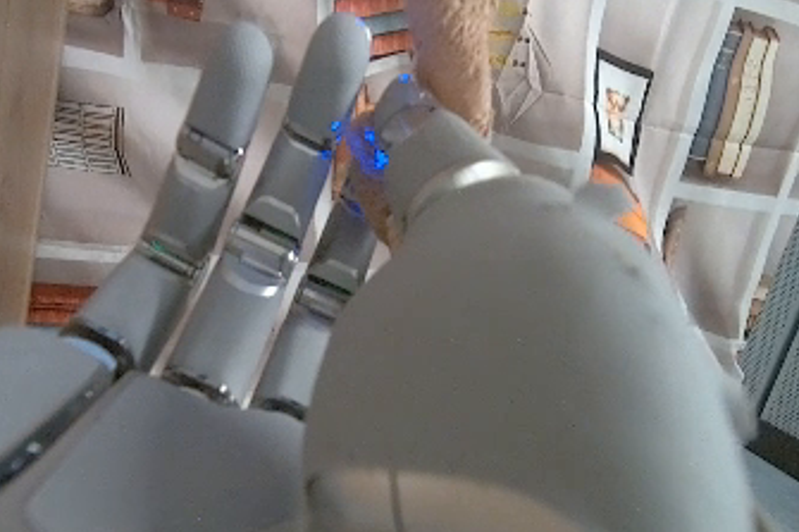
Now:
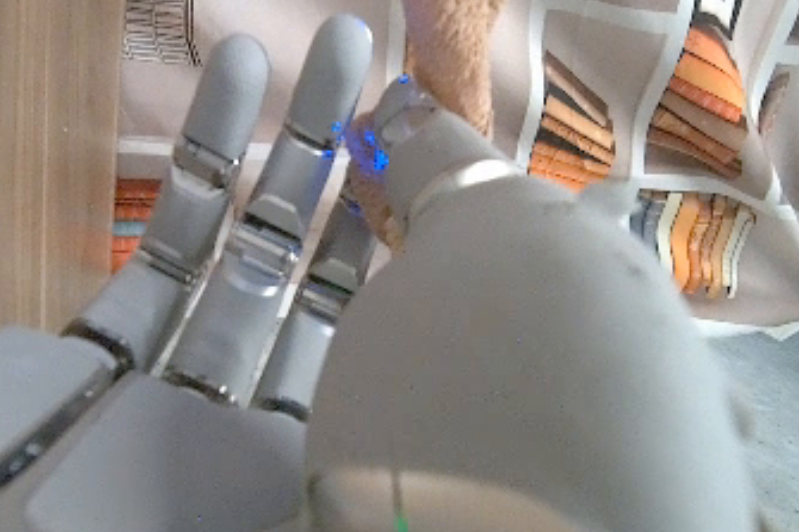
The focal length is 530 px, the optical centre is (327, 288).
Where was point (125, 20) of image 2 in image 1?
[52, 129]
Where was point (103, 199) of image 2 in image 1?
[14, 306]
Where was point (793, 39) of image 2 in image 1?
[685, 177]
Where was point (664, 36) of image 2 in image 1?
[570, 171]
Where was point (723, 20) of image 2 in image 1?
[623, 158]
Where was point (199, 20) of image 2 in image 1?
[128, 132]
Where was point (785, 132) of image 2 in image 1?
[686, 260]
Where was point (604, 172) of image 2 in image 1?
hidden
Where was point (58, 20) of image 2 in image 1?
out of view
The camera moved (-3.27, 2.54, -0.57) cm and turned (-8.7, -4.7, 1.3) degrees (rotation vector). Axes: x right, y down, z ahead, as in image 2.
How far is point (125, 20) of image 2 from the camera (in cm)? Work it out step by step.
Match in image 1: (52, 129)
Lens distortion: small, but non-square pixels can throw off triangulation
Estimated depth ≈ 51.4 cm
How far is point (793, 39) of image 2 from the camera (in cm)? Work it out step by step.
Match in image 1: (685, 177)
Lens distortion: small, but non-square pixels can throw off triangulation
Estimated depth ≈ 58.1 cm
